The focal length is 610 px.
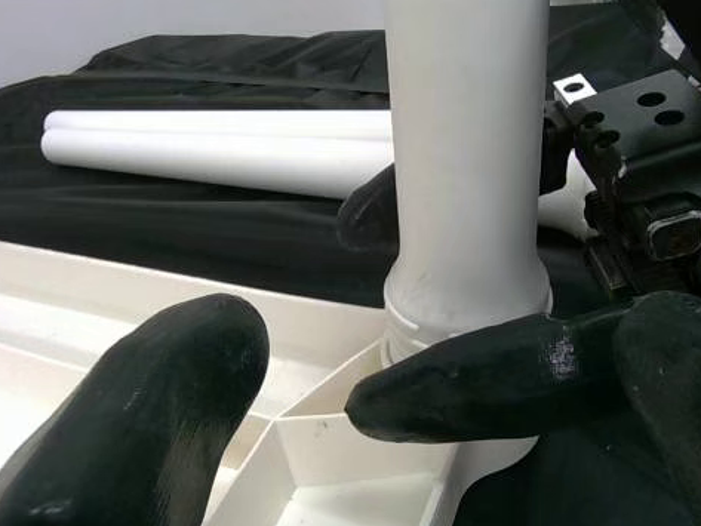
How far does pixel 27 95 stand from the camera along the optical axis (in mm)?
562

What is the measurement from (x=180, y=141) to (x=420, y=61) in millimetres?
288

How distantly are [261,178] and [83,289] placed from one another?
4.74 inches

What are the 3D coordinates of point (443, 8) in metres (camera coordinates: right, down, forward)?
(0.019, -0.051, 0.120)

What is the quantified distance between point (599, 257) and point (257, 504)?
127mm

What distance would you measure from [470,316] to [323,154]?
0.198 metres

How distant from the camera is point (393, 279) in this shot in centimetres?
17.5

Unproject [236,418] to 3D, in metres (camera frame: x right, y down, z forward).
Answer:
(-0.017, 0.024, 0.092)

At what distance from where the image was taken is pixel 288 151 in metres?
0.349

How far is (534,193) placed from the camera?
0.491ft

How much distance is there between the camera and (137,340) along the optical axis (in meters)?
0.080

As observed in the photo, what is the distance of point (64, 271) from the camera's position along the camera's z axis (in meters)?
0.293

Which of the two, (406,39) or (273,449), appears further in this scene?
(273,449)

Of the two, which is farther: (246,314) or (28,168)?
(28,168)

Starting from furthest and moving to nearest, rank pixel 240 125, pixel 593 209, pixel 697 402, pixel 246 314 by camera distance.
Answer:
pixel 240 125, pixel 593 209, pixel 246 314, pixel 697 402

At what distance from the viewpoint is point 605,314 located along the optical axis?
0.332ft

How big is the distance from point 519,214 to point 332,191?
20.6 centimetres

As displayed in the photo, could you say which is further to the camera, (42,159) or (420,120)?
(42,159)

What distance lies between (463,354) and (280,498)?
4.28 inches

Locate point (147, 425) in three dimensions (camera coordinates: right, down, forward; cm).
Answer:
(-2.2, 1.8, 6.5)

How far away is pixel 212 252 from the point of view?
341 mm

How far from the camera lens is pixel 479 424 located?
0.372 feet

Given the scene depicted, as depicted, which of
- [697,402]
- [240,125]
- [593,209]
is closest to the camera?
[697,402]
